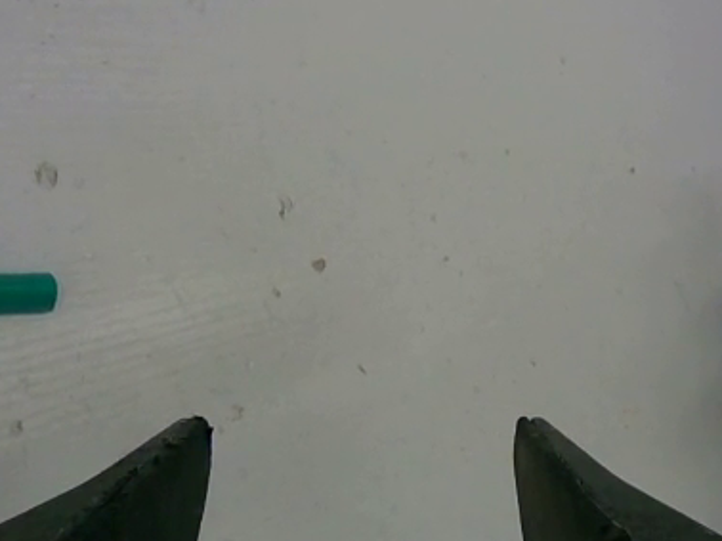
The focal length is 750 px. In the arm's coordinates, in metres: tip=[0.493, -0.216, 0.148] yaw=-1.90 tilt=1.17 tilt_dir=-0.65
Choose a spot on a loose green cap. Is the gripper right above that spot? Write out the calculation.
Loose green cap: pixel (0, 293)
Going straight down, the gripper lands at: (146, 445)
Offset right in the picture ≈ -0.052 m
Offset up in the picture ≈ 0.044 m
Picture right, in the arm's axes = (cos(yaw), sin(yaw)) = (cos(-1.90), sin(-1.90)) = (-0.323, -0.946)
Picture up, in the arm's axes = (-sin(yaw), cos(yaw)) = (0.946, -0.323)
Move = offset right × picture right + offset up × picture up = -0.052 × (-0.323, -0.946) + 0.044 × (0.946, -0.323) = (0.058, 0.035) m
Target = tip + move = (0.493, -0.216) + (0.058, 0.035) = (0.551, -0.181) m
Distance to move = √(0.058² + 0.035²) = 0.068 m
Lined up (within 0.02 m)? 0.068 ≥ 0.02, so no
